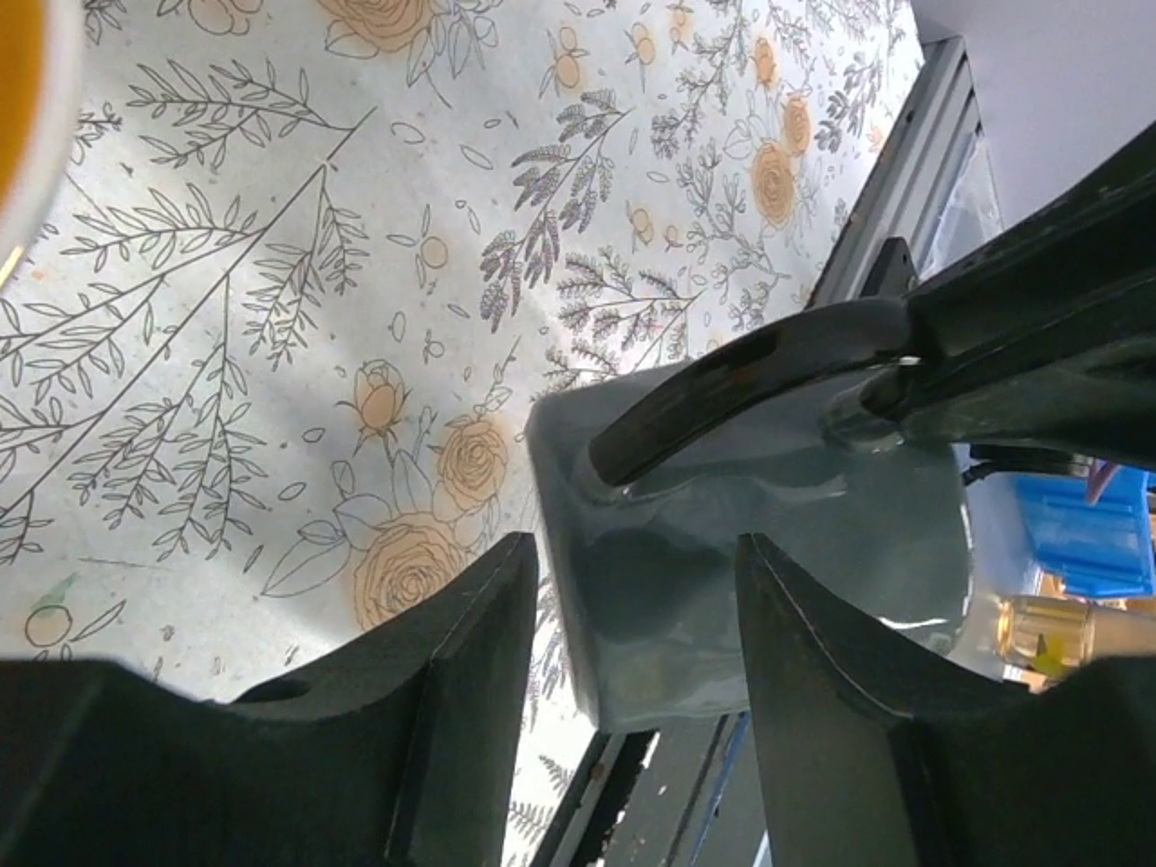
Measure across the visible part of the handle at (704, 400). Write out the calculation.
Physical size ≈ 6.6 cm
Edges: (589, 453), (906, 309)
Size in pixels = sqrt((906 - 589)^2 + (453 - 309)^2) = 348 px
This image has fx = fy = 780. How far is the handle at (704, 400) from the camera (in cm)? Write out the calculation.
Depth = focal length * physical size / size in pixels = 780 * 6.6 / 348 = 14.8 cm
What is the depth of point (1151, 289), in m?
0.12
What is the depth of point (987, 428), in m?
0.15
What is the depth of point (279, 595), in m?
0.20
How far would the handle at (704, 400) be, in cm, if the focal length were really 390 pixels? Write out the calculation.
Depth = focal length * physical size / size in pixels = 390 * 6.6 / 348 = 7.4 cm
